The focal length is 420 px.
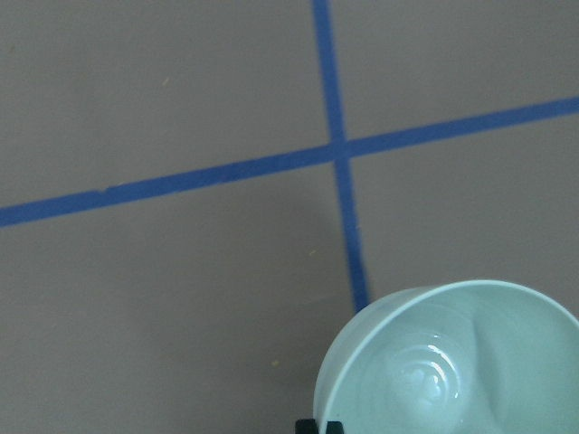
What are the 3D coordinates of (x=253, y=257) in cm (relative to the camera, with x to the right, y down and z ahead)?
(-2.3, 2.4, 26.4)

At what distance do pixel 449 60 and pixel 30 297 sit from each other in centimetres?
29.9

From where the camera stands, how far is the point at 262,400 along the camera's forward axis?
274 mm

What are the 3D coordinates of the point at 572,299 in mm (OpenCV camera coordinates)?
(202, 58, 299)

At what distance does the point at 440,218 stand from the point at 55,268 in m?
0.243

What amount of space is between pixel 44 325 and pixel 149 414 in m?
0.085

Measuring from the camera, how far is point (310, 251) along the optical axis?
0.269 meters

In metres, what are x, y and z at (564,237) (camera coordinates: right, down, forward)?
(0.192, 0.013, 0.293)

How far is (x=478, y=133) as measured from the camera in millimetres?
277

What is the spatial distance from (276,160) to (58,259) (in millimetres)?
143

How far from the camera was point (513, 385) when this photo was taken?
0.203 metres

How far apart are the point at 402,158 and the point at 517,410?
0.153m

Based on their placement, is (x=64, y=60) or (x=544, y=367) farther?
(x=64, y=60)

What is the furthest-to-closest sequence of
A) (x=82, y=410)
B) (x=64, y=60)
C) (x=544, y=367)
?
(x=82, y=410), (x=64, y=60), (x=544, y=367)

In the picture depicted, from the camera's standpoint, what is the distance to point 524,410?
0.657 feet

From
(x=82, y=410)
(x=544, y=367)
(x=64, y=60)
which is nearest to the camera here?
(x=544, y=367)

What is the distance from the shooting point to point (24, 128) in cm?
24.1

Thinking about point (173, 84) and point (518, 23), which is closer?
point (173, 84)

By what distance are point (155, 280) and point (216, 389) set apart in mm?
81

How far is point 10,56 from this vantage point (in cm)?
23.7

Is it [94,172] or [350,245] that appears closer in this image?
[94,172]

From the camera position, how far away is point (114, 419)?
264 millimetres

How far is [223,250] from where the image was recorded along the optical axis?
261 millimetres
